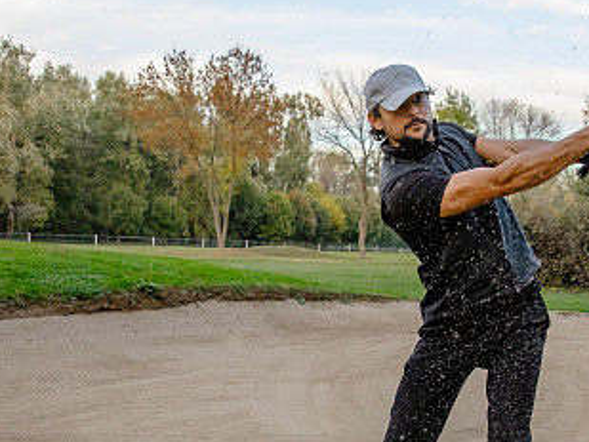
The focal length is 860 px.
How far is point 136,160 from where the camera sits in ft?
196

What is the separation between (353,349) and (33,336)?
4152mm

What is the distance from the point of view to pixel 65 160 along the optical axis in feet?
190

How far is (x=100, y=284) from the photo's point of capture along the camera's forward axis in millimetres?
12189

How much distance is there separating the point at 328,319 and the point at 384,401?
5456 millimetres

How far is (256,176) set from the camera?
70.2m

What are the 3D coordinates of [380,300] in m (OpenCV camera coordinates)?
(1.72, 1.59, 17.07)

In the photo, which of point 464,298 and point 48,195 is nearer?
point 464,298

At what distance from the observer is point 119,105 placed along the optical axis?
6159 centimetres

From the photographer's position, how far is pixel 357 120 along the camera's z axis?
199 ft

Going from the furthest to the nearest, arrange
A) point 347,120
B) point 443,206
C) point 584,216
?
point 347,120, point 584,216, point 443,206

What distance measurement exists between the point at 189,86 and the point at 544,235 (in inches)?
1129

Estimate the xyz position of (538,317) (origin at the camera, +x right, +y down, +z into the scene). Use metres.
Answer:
(1.10, 0.44, 3.84)

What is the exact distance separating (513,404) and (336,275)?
943 inches

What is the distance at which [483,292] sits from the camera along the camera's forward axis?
3789 millimetres

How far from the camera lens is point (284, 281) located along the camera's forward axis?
16.5 metres

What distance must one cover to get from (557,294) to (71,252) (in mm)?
13400

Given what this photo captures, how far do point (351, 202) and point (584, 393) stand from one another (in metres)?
70.0

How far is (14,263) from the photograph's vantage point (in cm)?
1271

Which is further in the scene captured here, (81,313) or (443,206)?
(81,313)

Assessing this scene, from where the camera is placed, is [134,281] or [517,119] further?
[517,119]

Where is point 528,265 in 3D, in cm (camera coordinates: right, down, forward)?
(106, 21, 387)

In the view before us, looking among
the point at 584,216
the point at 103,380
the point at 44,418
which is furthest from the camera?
the point at 584,216
